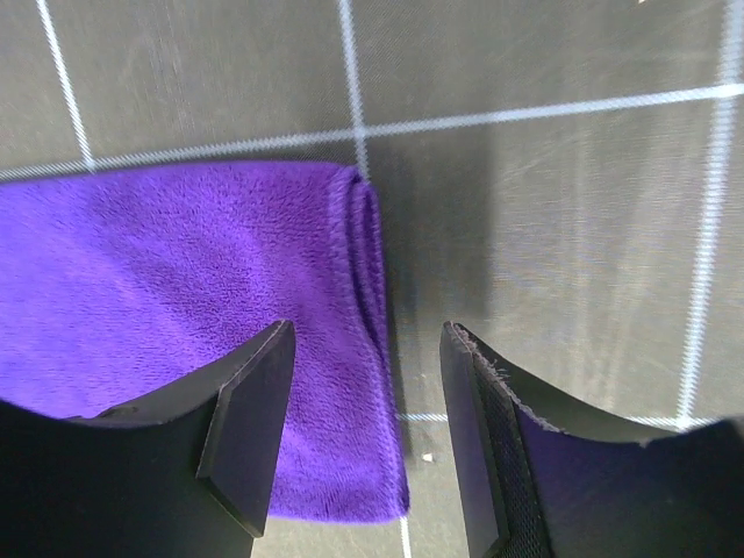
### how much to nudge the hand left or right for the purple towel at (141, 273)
8.1 centimeters left.

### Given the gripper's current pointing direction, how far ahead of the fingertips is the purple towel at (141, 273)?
2.4 centimeters.

